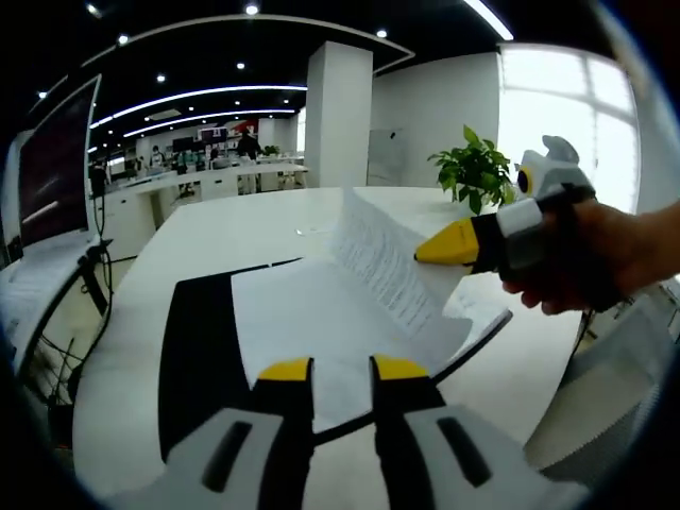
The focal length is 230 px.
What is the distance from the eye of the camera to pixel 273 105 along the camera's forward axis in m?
5.472

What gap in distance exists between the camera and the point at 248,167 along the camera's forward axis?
265.4cm

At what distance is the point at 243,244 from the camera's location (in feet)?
1.564

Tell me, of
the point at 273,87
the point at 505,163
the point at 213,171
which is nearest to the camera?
the point at 505,163

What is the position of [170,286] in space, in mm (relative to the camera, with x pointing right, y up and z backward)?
(-309, -56, -313)

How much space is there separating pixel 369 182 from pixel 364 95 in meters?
1.626

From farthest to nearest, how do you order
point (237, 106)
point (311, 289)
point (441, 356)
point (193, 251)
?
point (237, 106)
point (193, 251)
point (311, 289)
point (441, 356)

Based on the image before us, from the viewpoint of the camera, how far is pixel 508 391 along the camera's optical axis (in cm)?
16.5

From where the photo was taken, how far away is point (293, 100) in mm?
5521

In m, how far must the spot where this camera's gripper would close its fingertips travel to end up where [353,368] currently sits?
0.111

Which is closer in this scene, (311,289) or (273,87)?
(311,289)

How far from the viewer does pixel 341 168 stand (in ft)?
9.474

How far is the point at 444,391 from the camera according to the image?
183 millimetres

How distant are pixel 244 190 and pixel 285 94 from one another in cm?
343.5

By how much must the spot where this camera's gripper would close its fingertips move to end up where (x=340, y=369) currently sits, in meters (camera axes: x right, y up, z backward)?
(-0.005, -0.059, -0.093)

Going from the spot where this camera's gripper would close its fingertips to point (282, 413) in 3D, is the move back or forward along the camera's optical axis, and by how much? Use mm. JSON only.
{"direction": "back", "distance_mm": 53}

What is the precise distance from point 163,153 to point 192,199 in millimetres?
1847

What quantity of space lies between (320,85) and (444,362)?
10.394ft

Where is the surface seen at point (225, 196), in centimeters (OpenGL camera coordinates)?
(-120.1, 60.8, -202.7)

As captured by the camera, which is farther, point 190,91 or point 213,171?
point 190,91

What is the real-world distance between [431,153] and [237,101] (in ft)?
18.694

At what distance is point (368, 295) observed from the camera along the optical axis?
31.9 centimetres

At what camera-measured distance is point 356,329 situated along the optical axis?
260mm

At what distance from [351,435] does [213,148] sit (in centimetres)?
504.2

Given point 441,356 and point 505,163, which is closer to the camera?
point 441,356

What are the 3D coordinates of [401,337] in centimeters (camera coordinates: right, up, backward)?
(6.9, -9.7, -24.6)

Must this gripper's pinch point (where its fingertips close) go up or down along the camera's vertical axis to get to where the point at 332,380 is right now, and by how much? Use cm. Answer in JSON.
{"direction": "down", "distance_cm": 6.6}
